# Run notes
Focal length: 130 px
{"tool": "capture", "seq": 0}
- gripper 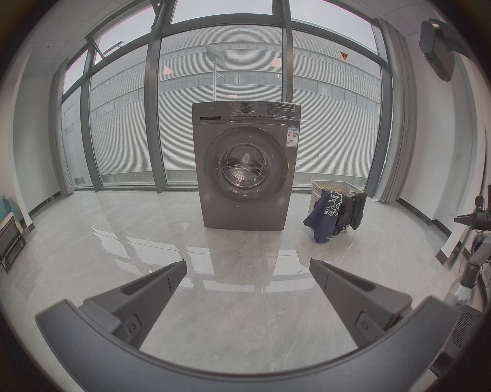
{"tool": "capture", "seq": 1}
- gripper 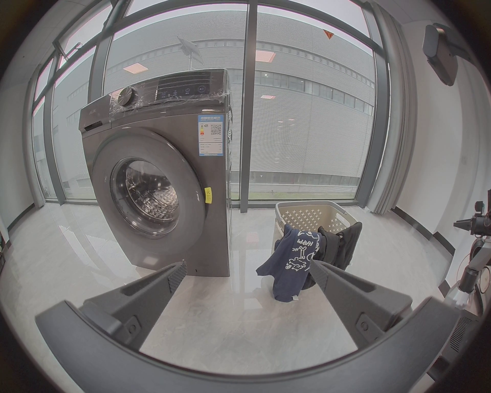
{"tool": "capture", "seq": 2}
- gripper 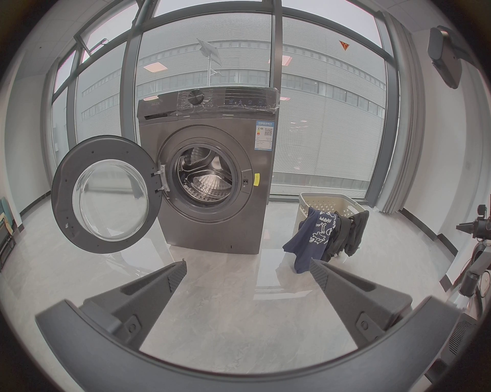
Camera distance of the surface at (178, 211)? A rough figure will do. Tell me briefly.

Depth: 64 centimeters.

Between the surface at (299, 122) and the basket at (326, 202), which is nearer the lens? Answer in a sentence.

The basket at (326, 202) is closer.

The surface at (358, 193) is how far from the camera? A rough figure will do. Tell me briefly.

145 centimeters, roughly.

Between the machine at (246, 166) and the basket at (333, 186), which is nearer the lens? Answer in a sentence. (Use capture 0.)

It looks like the machine is nearer.

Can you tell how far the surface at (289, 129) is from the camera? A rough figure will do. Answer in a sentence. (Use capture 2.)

Its depth is about 116 centimeters.

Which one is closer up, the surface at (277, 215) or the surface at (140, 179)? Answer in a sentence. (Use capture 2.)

That would be the surface at (140, 179).

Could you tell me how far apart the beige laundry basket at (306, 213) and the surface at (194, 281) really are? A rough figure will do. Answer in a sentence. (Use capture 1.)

That's roughly 70 centimeters.

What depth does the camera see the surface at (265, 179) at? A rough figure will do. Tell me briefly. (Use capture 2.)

Estimated at 54 centimeters.

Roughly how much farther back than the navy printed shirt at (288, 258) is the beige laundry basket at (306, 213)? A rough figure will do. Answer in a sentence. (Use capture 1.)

Depth difference is 26 centimeters.

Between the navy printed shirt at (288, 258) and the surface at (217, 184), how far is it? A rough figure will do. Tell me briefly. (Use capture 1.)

Around 35 centimeters.

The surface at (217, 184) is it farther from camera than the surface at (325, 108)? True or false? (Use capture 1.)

false

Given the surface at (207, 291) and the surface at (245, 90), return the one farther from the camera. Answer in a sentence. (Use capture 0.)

The more distant is the surface at (245, 90).

